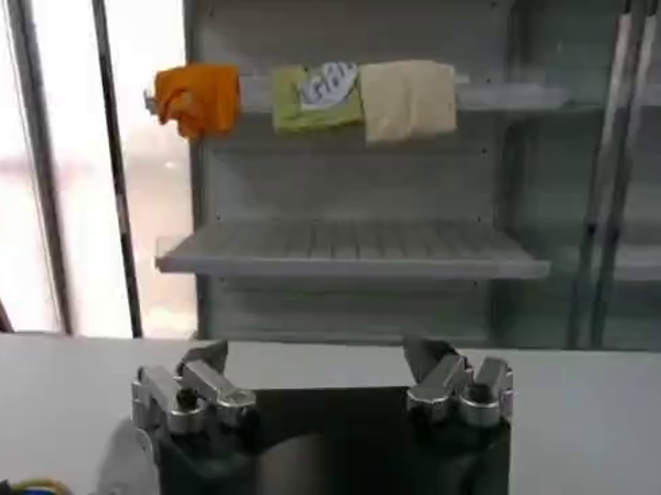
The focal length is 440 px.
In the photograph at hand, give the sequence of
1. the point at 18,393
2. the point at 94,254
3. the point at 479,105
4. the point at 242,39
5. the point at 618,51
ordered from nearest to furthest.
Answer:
the point at 18,393, the point at 618,51, the point at 479,105, the point at 242,39, the point at 94,254

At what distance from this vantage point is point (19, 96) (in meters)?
1.532

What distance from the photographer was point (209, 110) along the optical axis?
910mm

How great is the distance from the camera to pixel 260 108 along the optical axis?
0.935 m

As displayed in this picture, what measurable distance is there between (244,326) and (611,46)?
1.171 metres

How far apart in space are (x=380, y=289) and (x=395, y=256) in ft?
1.183

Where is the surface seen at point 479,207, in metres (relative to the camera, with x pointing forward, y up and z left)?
(1.339, 0.118, -0.444)

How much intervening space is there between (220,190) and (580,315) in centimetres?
100.2

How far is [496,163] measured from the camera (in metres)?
1.306

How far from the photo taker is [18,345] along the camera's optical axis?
0.464 meters

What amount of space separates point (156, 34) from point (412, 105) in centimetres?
99.9

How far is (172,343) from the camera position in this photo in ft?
1.560

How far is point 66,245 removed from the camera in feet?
5.489

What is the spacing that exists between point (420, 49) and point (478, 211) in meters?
0.499

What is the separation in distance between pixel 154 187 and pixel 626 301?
1586mm

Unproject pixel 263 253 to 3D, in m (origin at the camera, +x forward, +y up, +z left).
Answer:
(1.048, -0.015, 0.163)

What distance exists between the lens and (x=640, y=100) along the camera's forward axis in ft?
2.628

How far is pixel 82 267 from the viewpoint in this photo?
5.546 feet

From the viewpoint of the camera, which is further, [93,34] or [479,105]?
[93,34]

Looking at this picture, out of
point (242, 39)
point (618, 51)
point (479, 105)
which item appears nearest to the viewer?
point (618, 51)

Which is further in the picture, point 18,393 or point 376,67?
point 376,67

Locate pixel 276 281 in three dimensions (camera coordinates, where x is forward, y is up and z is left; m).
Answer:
(1.386, -0.109, 0.173)

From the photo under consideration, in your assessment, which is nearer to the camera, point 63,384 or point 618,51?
point 63,384
